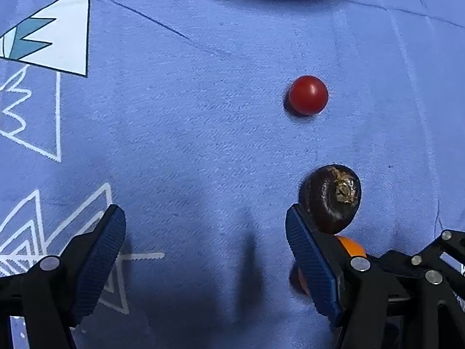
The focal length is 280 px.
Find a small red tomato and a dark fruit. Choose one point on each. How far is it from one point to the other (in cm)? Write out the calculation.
Small red tomato: pixel (308, 95), depth ≈ 17.0 cm
Dark fruit: pixel (331, 195), depth ≈ 16.1 cm
Gap in the image plane ≈ 6.5 cm
Depth gap = 17.0 − 16.1 = 0.9 cm
Distance = √(gap in the image plane² + depth gap²) = √(6.5² + 0.9²) = 6.6 cm
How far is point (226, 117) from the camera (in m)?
0.183
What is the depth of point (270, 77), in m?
0.192
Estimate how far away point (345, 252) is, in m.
0.082
